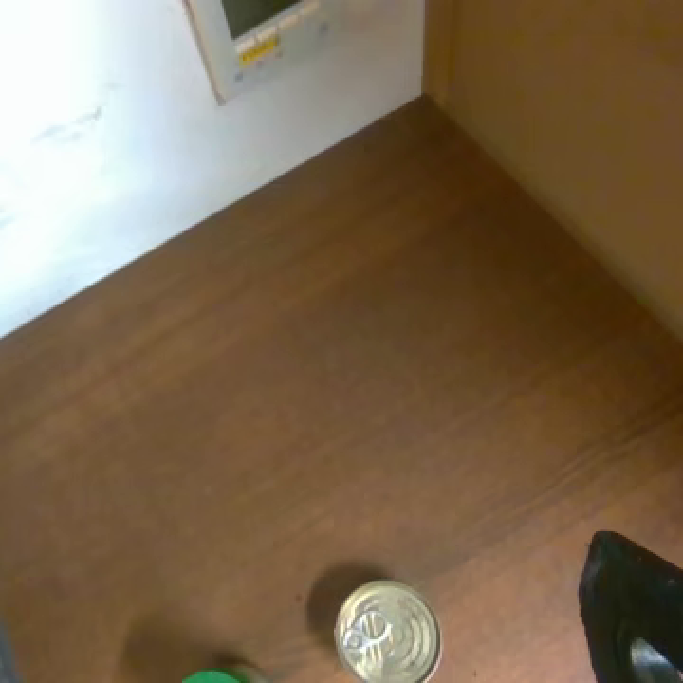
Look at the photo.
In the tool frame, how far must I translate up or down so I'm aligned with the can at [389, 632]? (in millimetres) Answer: The up/down move of the end effector in its own frame that lines it up with the can at [389, 632] is 304 millimetres down.
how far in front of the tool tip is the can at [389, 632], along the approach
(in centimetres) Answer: Close to 24.3 centimetres.
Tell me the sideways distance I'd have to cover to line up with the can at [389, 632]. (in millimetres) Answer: Roughly 86 millimetres to the right for the can at [389, 632].
